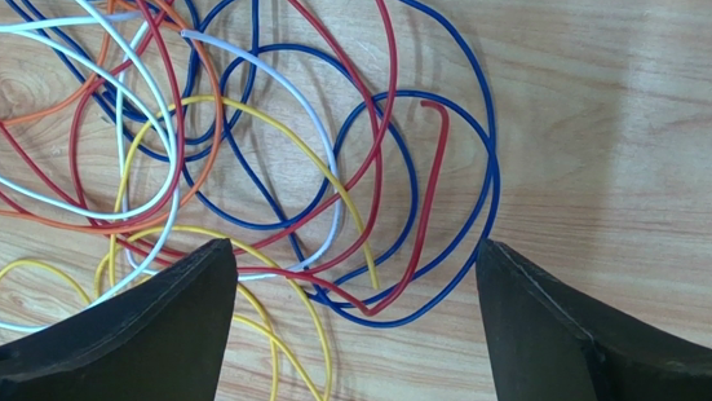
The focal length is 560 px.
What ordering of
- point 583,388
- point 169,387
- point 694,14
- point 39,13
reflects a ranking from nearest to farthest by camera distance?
point 583,388 → point 169,387 → point 694,14 → point 39,13

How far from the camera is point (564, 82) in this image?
15.3 cm

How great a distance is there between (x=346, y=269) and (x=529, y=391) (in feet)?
0.311

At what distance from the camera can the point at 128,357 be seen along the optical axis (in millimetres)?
82

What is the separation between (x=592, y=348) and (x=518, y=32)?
102 mm

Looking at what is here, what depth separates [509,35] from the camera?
0.153 m

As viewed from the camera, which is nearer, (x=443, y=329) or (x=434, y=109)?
(x=434, y=109)

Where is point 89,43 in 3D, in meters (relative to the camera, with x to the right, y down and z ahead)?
(-0.092, -0.054, 0.190)

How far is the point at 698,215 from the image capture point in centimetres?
15.5

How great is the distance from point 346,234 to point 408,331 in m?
0.040

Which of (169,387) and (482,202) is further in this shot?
(482,202)

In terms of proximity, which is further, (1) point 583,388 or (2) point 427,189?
(2) point 427,189

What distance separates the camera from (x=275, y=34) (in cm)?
17.1

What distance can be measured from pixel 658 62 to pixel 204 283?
5.02 inches

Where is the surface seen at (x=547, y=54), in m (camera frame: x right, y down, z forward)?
(0.053, -0.040, 0.152)

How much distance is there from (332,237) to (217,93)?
0.059 meters

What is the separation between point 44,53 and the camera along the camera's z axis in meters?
0.197

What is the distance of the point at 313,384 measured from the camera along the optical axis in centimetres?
21.0

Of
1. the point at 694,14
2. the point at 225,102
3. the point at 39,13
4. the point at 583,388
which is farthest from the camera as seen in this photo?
the point at 39,13

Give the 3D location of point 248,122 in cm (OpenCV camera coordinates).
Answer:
(-3.5, -2.6, 18.3)

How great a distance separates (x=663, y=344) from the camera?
7.8 centimetres

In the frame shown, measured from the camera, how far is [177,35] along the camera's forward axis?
181mm

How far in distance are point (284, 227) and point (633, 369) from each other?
133mm
